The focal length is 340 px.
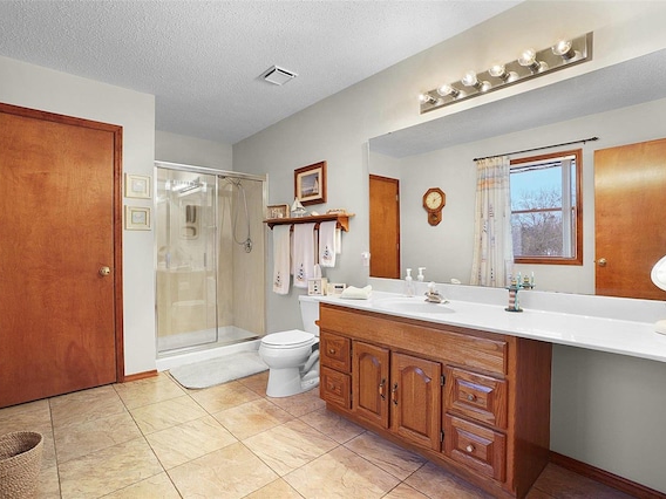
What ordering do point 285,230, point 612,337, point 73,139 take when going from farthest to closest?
point 285,230
point 73,139
point 612,337

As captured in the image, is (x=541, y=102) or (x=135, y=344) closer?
(x=541, y=102)

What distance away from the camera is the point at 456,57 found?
2.16 m

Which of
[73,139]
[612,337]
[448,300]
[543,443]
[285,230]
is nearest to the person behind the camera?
[612,337]

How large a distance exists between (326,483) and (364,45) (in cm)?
253

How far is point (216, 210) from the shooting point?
382cm

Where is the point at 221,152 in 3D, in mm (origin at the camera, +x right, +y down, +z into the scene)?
(-1438, -1240, 4370)

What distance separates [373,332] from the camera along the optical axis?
6.48 feet

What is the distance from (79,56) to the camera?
7.64 feet

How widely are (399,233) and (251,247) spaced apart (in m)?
2.06

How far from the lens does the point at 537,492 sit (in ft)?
5.20

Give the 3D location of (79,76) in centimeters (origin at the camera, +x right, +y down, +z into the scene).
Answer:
(-198, -135, 262)

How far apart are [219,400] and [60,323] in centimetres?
136

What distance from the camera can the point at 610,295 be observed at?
64.2 inches

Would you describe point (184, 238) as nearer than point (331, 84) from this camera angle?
No

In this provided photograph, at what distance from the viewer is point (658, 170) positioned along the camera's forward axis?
59.7 inches

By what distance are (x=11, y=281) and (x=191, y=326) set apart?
178cm

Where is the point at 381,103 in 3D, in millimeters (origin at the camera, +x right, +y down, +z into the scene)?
(361, -1093, 2592)

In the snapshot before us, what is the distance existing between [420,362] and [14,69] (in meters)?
3.33

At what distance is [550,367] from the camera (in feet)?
5.79

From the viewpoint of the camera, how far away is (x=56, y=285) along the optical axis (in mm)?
2552

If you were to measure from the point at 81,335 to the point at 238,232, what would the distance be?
72.9 inches

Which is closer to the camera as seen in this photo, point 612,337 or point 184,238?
point 612,337
